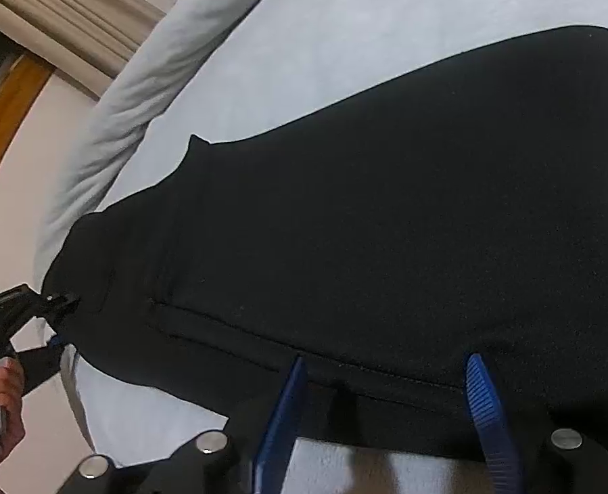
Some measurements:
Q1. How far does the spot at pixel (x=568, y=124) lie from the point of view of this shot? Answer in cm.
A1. Roughly 11.6 cm.

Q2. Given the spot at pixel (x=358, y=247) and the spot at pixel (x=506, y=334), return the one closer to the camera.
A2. The spot at pixel (x=506, y=334).

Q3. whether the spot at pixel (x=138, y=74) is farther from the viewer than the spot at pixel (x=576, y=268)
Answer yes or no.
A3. Yes.

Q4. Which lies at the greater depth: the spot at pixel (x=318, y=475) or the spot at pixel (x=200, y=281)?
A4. The spot at pixel (x=200, y=281).

